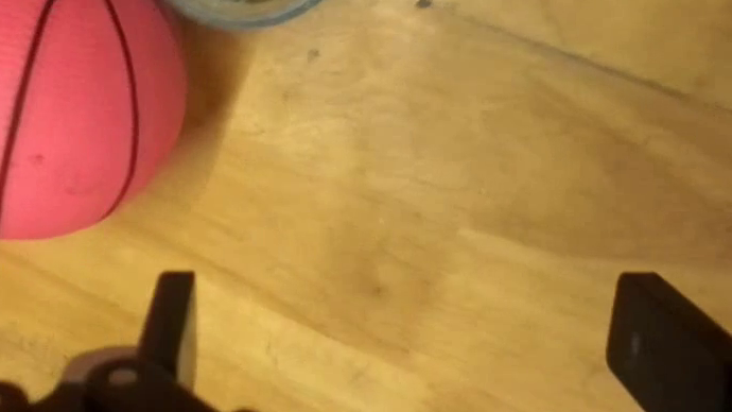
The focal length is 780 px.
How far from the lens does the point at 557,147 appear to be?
0.300m

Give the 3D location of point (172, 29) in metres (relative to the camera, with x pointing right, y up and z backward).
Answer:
(-0.070, 0.064, -0.273)

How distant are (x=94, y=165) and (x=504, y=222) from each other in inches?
6.26

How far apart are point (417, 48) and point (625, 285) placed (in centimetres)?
15.5

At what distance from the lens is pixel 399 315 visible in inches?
13.58

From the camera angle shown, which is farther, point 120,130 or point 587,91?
point 587,91

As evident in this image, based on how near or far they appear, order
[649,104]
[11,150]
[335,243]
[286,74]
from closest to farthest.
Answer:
[11,150] → [649,104] → [286,74] → [335,243]

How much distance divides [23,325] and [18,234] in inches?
6.36

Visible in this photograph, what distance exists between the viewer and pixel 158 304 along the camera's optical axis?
0.136 metres

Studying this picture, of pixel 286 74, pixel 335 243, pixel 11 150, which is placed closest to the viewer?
pixel 11 150

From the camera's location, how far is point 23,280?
1.288ft

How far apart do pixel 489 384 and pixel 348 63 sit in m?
0.152

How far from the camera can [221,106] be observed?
1.066 ft

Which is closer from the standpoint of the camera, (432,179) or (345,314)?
(432,179)

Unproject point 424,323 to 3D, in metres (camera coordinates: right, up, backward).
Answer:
(0.024, -0.051, -0.343)

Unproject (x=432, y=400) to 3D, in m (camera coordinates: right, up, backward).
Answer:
(0.029, -0.087, -0.359)

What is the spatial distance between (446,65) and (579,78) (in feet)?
0.153

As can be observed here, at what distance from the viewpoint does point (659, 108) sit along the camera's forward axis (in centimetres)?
28.6

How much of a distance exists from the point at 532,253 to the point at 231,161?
12.9 centimetres

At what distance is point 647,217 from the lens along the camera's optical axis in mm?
302

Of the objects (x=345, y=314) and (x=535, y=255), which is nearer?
(x=535, y=255)

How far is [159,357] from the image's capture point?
4.80 inches

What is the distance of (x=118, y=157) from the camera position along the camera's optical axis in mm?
259
